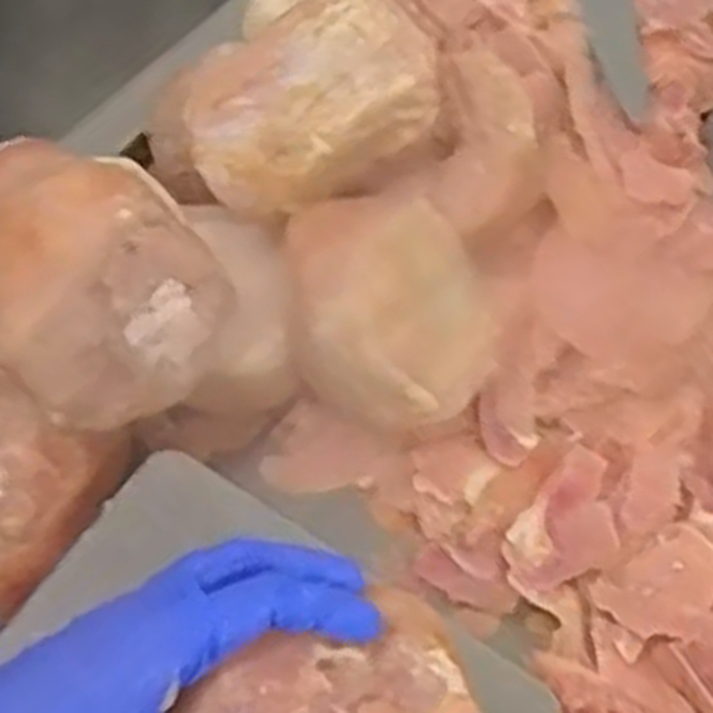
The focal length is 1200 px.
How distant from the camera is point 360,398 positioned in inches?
25.88

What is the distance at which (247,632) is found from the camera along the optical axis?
0.43m

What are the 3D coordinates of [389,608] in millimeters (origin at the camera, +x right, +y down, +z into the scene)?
(13, 94, 473)

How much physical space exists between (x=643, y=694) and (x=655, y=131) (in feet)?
1.15

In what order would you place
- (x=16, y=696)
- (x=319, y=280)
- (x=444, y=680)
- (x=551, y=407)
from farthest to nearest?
1. (x=551, y=407)
2. (x=319, y=280)
3. (x=444, y=680)
4. (x=16, y=696)

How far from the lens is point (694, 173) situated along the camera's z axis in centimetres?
77.4

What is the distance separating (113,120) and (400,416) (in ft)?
0.91

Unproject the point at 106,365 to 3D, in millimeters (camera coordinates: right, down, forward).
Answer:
(-120, 3, 580)

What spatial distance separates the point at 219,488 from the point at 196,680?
0.16m

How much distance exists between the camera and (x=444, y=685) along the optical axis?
45.5 centimetres

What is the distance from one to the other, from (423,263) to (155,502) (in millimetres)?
180

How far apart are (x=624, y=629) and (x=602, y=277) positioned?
21.8 centimetres

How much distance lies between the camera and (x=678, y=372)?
740 mm

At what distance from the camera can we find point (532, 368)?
0.73 metres

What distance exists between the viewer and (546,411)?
723mm

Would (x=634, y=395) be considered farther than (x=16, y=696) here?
Yes

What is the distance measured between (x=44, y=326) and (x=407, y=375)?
19.5 cm

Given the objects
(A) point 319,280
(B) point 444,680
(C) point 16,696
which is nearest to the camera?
(C) point 16,696

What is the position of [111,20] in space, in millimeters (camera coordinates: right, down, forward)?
(-300, -412, 1433)

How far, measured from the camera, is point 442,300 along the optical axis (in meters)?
0.63

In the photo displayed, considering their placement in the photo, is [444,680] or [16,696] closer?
[16,696]

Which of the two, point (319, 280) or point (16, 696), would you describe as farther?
point (319, 280)

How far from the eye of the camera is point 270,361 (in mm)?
665
